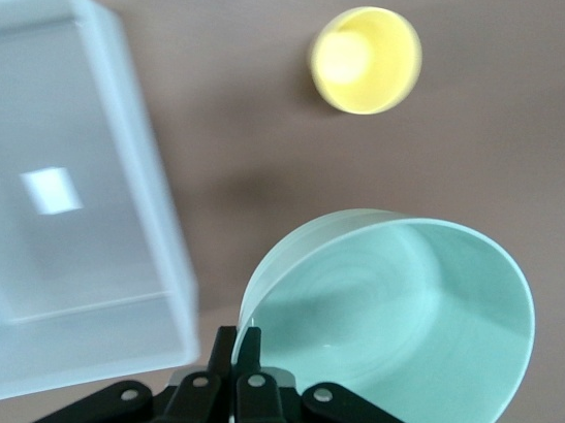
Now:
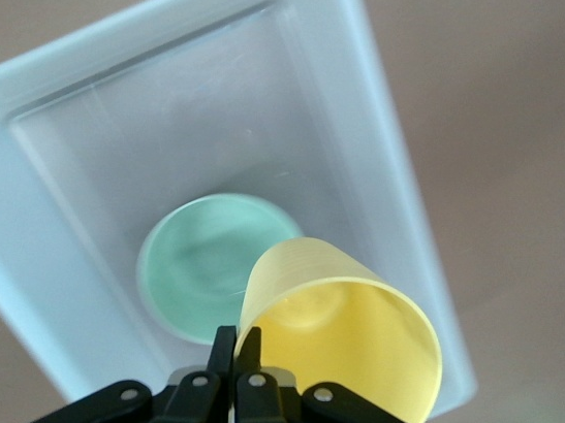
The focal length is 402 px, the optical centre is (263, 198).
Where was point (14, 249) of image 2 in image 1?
out of view
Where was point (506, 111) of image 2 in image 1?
[297, 144]
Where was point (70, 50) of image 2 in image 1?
out of view
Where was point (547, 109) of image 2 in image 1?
[335, 150]
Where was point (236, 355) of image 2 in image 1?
on the gripper
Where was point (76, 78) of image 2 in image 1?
out of view
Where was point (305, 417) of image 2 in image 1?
on the gripper
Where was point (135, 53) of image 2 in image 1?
out of view
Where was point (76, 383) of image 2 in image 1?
out of view
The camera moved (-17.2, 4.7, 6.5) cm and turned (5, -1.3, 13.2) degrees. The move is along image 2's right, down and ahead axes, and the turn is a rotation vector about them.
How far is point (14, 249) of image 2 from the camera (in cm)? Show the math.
In image 1: out of view, so can't triangulate
Depth ~ 24.0 cm
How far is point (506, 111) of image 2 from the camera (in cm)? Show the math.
In image 1: (297, 144)
Lens distortion: small
Without the rotation = (297, 144) rotated by (-5, 1.3, -13.2) degrees = (297, 172)
Parallax in x = 297 - 506 = -209 px
Pixels from centre = 297 - 263 = 34 px
Depth = (focal length * move right - pixels from centre * move ahead) / parallax = (402 * (-17.2) - 34 * 6.5) / (-209) = (-6914.4 - 221) / (-209) = -7135.4 / (-209) = 34.1 cm
